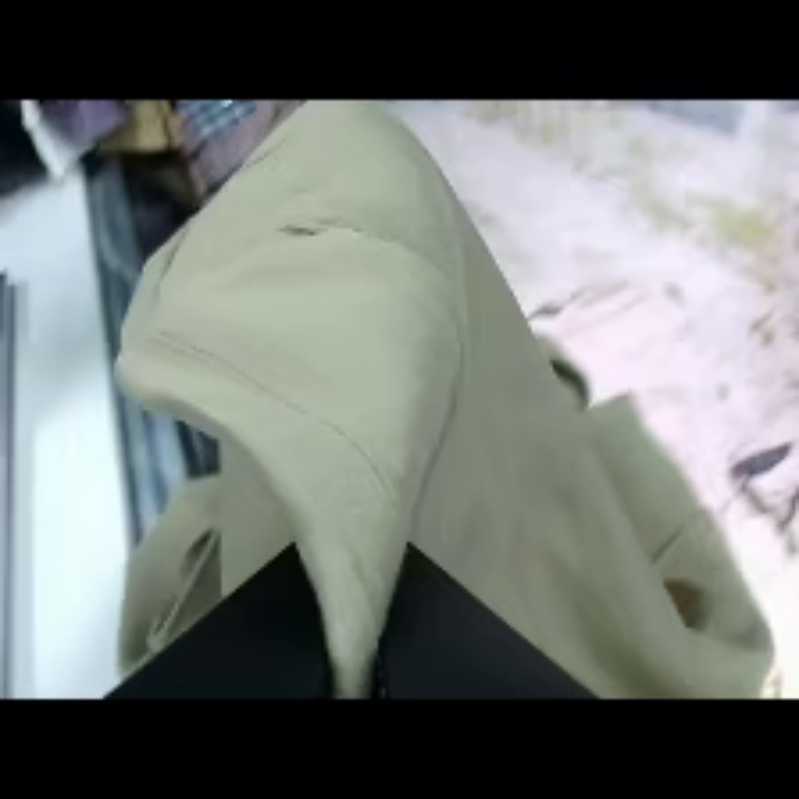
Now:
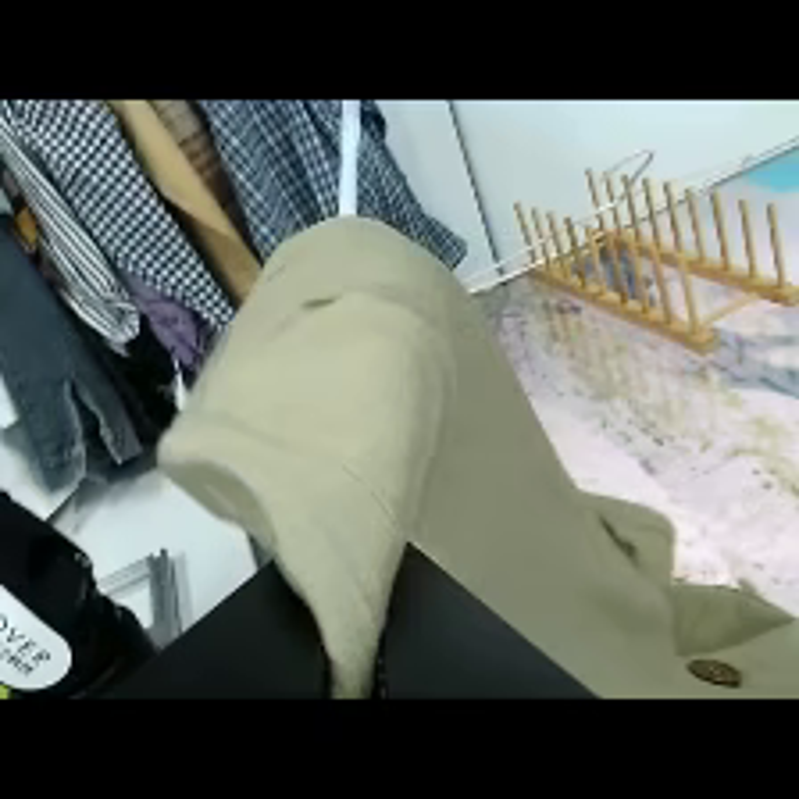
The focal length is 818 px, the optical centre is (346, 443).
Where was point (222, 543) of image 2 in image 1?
[63, 273]
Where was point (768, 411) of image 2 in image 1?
[623, 136]
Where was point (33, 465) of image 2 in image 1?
out of view
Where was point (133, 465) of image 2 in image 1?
out of view
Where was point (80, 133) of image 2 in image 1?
out of view
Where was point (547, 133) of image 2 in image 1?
out of view
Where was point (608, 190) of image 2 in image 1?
out of view
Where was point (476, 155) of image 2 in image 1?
out of view
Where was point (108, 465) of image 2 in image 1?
out of view
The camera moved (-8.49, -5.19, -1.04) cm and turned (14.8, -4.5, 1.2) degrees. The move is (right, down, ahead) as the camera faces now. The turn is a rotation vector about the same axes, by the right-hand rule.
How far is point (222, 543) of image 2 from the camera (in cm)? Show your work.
In image 1: (63, 273)
Lens distortion: small
With the camera's turn undone = (63, 273) rotated by (-14.8, 4.5, -1.2) degrees = (137, 493)
Disparity in x = 137 - 222 = -85 px
Pixels from centre = 137 - 346 = -209 px
Depth = (focal length * move right - pixels from centre * move ahead) / disparity = (818 * (-8.49) - (-209) * (-1.04)) / (-85) = (-6944.82 - 217.36) / (-85) = -7162.18 / (-85) = 84.3 cm
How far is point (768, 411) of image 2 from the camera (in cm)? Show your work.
In image 1: (623, 136)
Lens distortion: small
With the camera's turn undone = (623, 136) rotated by (-14.8, 4.5, -1.2) degrees = (673, 349)
Disparity in x = 673 - 768 = -95 px
Pixels from centre = 673 - 346 = 327 px
Depth = (focal length * move right - pixels from centre * move ahead) / disparity = (818 * (-8.49) - 327 * (-1.04)) / (-95) = (-6944.82 - (-340.08)) / (-95) = -6604.74 / (-95) = 69.5 cm
